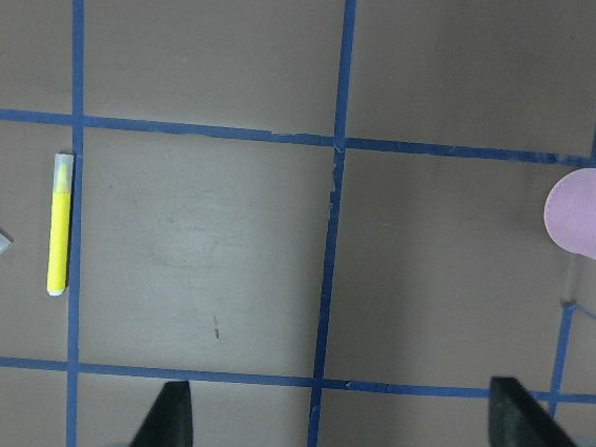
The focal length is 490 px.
1. Does the gap between the lens and point 8,184 exceed 30 inches? Reply YES or NO.
NO
2. Give the depth of point 343,62 relative to the camera.
Roughly 17.3 inches from the viewpoint.
3. Please estimate how far point 269,205 lies from point 340,145.
Approximately 3.4 inches.
4. Find the distance between point 8,184 and point 127,153.
Somewhere around 4.6 inches.
5. what is distance between point 72,325 and point 1,351
About 3.0 inches.
6. Depth to point 269,205, please.
The camera is 18.2 inches from point 269,205.
